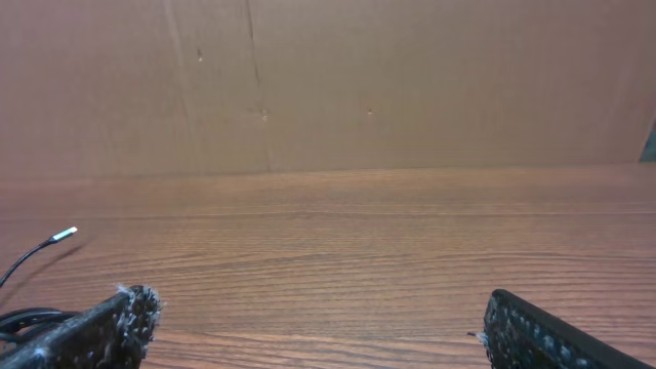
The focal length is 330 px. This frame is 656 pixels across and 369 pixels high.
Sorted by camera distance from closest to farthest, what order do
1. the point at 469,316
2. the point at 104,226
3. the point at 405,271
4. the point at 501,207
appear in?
the point at 469,316 → the point at 405,271 → the point at 501,207 → the point at 104,226

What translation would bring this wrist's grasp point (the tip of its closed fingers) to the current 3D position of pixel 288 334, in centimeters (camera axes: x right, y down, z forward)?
(-3.4, 10.5, 21.1)

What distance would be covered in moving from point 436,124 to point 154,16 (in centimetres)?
51.5

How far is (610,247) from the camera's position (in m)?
0.38

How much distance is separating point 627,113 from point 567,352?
68.8 cm

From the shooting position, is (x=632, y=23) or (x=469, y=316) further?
(x=632, y=23)

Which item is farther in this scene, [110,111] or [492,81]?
[110,111]

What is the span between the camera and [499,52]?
0.53 metres

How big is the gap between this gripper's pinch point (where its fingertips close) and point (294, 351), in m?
0.23

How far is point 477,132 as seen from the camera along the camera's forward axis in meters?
0.59

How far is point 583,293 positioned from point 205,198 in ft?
1.74

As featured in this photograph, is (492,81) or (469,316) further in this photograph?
(492,81)

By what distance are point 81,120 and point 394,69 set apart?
0.60 metres

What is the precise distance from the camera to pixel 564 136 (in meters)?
0.58

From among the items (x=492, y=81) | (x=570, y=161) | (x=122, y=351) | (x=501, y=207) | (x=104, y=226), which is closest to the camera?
(x=122, y=351)

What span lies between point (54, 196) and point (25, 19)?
0.31 m

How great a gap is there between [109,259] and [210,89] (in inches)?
12.83

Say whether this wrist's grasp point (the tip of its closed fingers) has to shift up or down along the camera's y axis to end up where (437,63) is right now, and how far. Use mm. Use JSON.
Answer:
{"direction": "up", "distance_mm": 232}

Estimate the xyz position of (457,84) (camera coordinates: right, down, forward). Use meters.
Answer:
(0.223, -0.166, 0.557)

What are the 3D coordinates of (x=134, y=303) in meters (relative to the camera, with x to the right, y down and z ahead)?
(-0.047, 0.030, 0.081)

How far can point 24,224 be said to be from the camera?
1.747 ft

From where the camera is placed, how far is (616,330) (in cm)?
28.3

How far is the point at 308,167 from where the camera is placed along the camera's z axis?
648 mm

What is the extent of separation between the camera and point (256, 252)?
0.42 m

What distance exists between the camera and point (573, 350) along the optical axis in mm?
63

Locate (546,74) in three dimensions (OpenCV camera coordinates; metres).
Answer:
(0.362, -0.177, 0.537)

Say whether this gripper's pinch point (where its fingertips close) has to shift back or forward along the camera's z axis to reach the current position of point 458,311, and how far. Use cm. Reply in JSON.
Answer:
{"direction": "forward", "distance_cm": 22.0}
